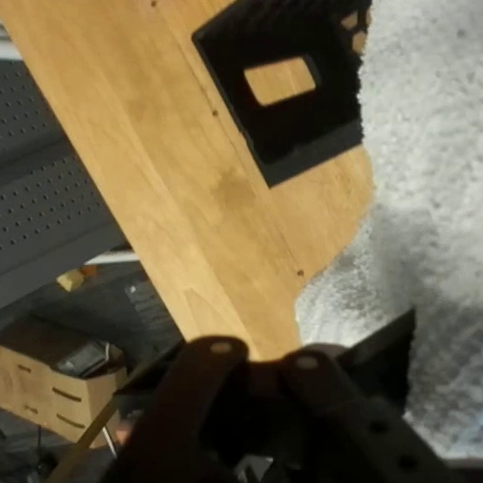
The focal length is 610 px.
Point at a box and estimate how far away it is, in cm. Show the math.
Position in the image: (59, 400)
Edges: (27, 419), (69, 330)
Apparent size = √((69 − 27)² + (419 − 330)²) = 98 px
Physical size ≈ 32.7 cm
Distance = focal length × physical size ÷ apparent size = 610 × 32.7 ÷ 98 = 203.5 cm
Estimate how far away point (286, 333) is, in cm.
49.8
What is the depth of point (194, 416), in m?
0.100
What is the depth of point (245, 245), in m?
0.484
